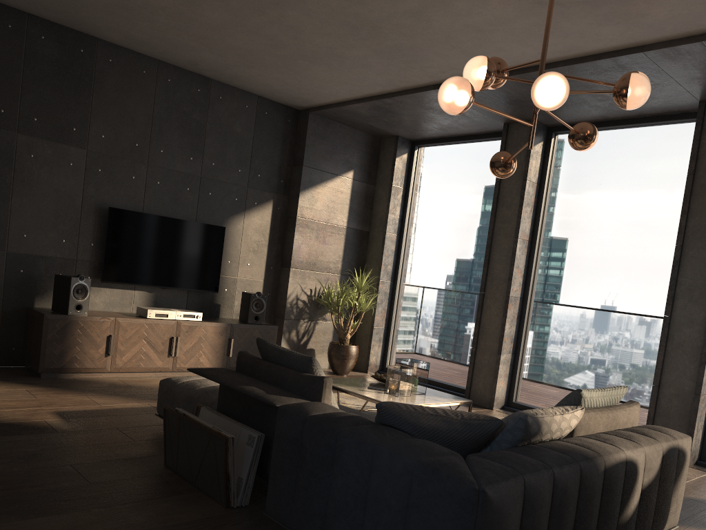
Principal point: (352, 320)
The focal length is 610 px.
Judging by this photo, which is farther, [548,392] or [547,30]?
[548,392]

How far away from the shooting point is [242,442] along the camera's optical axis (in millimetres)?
3051

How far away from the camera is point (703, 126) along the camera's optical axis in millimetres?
5061

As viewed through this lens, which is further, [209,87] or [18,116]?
[209,87]

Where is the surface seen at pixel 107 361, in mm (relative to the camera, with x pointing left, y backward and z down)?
(2223, -5506, 365)

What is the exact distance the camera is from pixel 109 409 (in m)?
4.46

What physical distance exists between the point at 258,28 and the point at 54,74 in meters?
1.95

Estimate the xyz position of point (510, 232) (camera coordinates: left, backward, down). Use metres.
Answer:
(-1.65, -6.37, -0.92)

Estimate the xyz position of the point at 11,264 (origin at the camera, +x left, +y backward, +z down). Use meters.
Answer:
(3.00, -5.35, -0.49)

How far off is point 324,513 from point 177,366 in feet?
12.8

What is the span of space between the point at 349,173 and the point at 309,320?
1885mm

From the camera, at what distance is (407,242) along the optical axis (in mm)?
7789

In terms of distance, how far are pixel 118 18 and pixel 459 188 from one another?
13.1 ft

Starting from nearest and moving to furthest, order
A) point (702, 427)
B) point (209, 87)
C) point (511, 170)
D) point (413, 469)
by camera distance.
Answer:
point (413, 469) < point (511, 170) < point (702, 427) < point (209, 87)

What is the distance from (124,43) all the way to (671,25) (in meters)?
4.56

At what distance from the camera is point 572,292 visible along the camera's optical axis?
6120 mm

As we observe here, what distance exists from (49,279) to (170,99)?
2131 millimetres

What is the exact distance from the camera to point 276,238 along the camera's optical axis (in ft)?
23.6

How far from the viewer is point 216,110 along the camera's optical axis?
6.45 meters

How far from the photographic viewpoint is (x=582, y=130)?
3.99 meters

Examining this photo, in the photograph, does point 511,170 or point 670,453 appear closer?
point 670,453

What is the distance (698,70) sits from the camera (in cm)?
445

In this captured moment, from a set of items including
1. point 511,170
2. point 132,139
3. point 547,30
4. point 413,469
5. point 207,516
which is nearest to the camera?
point 413,469
